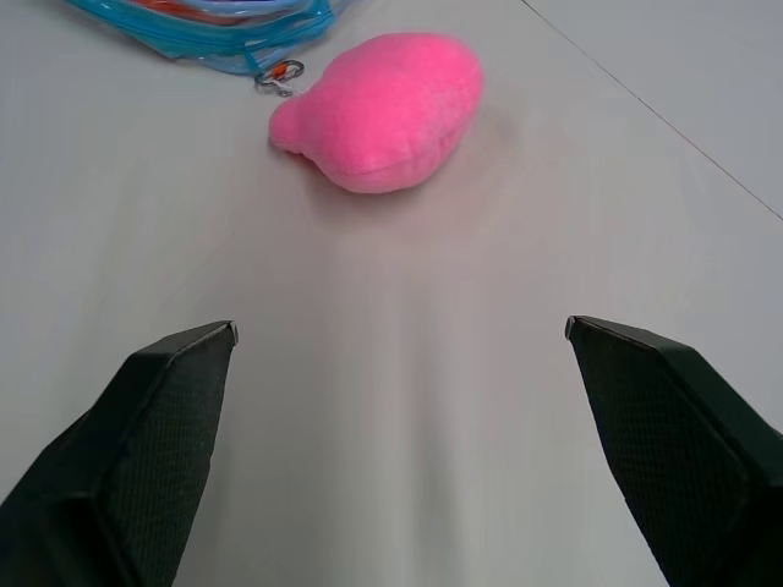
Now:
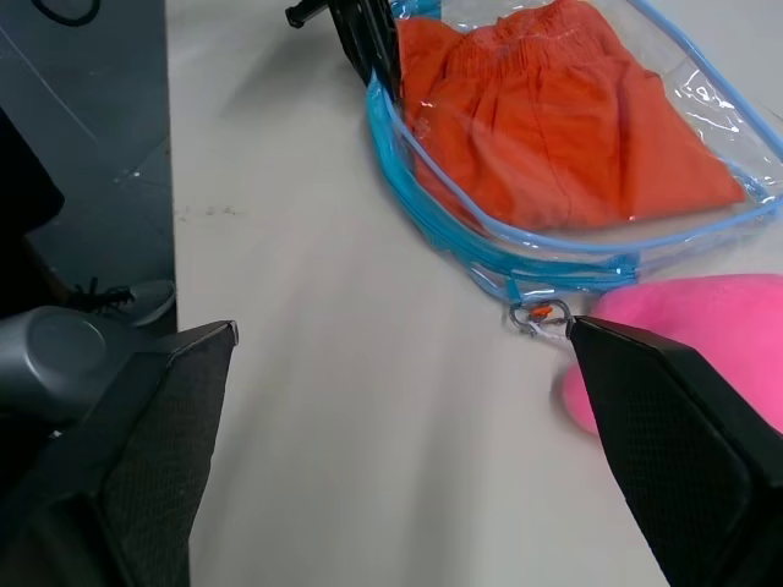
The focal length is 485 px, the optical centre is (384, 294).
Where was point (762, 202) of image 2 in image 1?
out of view
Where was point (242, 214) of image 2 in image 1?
out of view
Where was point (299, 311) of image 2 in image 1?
out of view
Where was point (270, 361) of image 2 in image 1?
out of view
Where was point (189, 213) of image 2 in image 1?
out of view
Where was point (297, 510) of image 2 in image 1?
out of view
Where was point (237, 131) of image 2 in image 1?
out of view
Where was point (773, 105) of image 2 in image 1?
out of view
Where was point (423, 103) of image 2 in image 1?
out of view
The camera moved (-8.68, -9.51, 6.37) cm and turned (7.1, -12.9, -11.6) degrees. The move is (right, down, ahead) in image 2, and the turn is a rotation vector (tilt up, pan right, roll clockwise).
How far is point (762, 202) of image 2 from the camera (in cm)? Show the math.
Match in image 1: out of view, so can't triangulate
Estimated depth ≈ 26.5 cm
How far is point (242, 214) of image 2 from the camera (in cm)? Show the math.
Match in image 1: out of view, so can't triangulate
Estimated depth ≈ 27.5 cm
